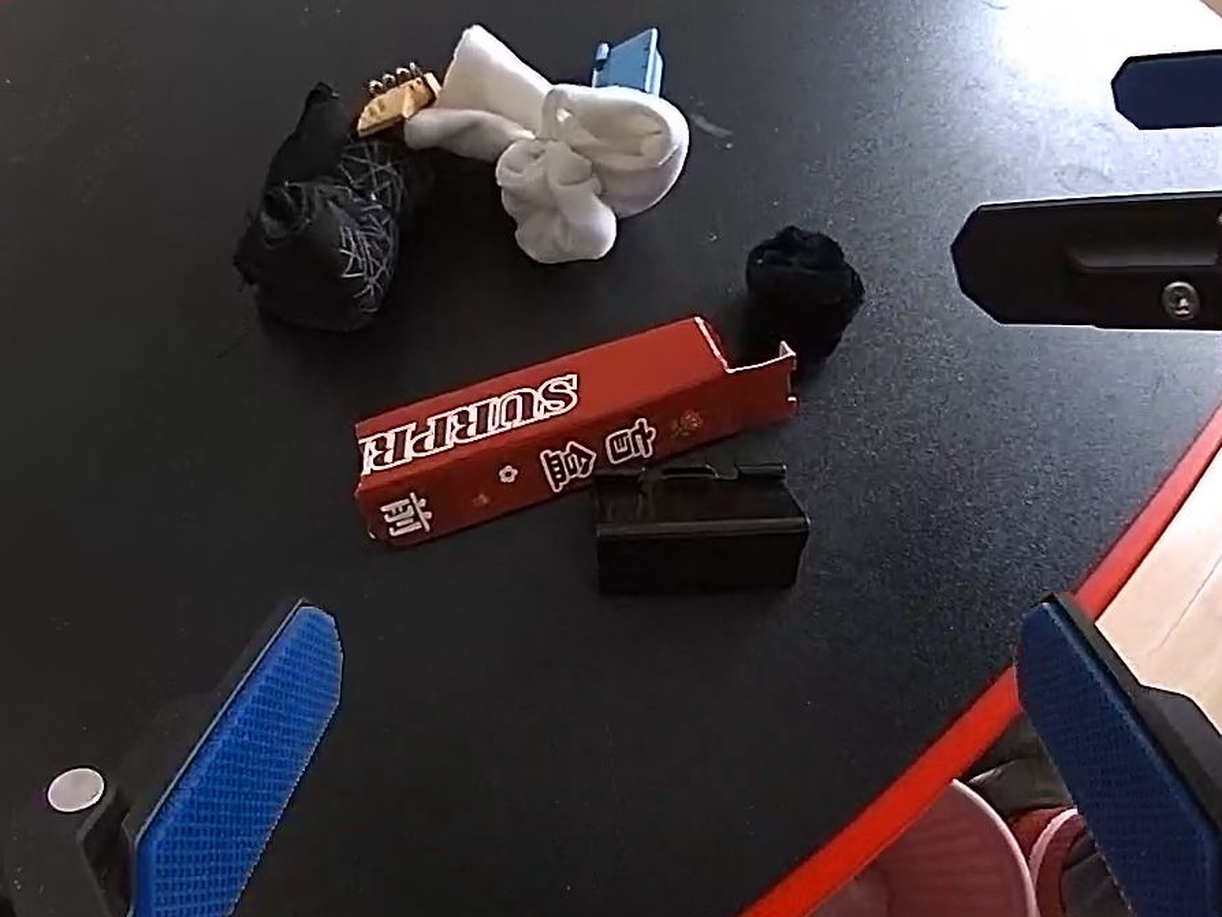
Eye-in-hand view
**Question:** Pulling the wooden clip located at <394, 99> toward the side edge of the photo it's closest to: left or right?
**Answer:** left

**Question:** Suppose you stand behind the camera facing the same way. Which shoulder, left or right, is the wooden clip located at <394, 99> closer to?
**Answer:** left

**Question:** If pixels are streamed from the bottom row upward, does the wooden clip located at <394, 99> arrive after the black binder clip located at <697, 526>?
**Answer:** yes

